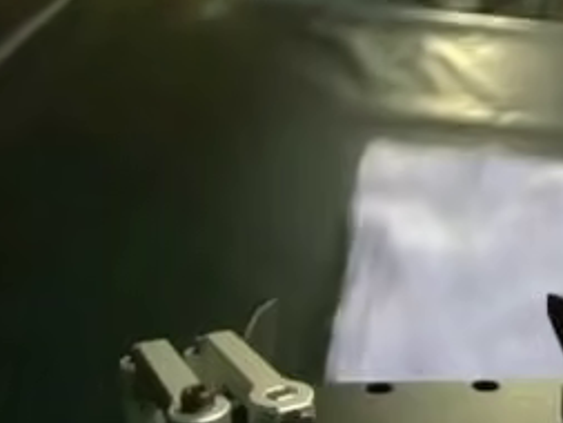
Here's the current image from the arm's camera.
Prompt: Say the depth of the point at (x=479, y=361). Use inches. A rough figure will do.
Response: about 13 inches

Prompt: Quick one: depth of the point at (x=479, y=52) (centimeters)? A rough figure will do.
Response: about 59 centimeters

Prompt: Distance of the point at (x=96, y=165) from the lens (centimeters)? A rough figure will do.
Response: about 46 centimeters

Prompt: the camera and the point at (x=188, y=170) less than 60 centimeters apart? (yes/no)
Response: yes

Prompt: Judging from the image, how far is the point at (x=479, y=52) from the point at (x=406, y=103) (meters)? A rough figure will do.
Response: about 0.11 meters

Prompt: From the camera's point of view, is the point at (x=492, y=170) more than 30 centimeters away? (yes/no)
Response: yes

